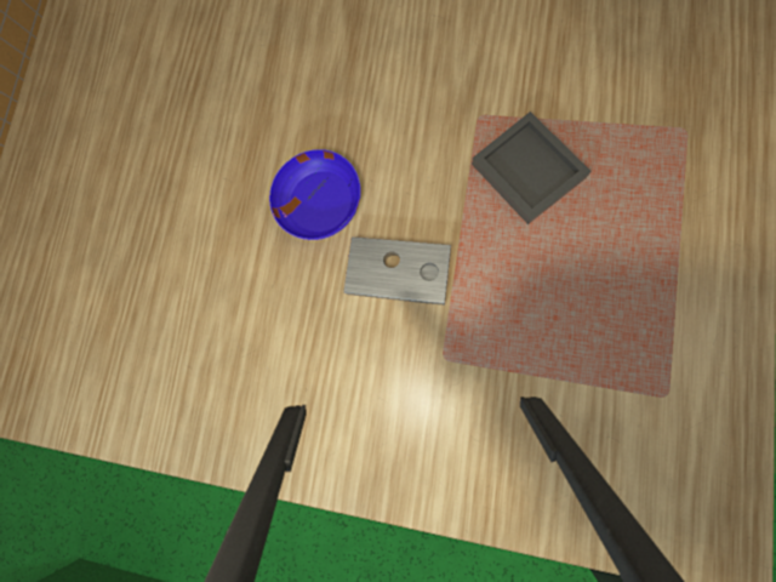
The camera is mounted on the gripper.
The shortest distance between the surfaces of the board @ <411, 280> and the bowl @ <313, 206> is 0.5 inches.
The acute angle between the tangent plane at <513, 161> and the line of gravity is 90 degrees.
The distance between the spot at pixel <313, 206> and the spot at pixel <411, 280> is 5.5 inches.
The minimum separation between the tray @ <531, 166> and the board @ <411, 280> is 3.0 inches.
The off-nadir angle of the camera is 13 degrees.
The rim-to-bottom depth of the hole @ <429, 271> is 0.5 inches.
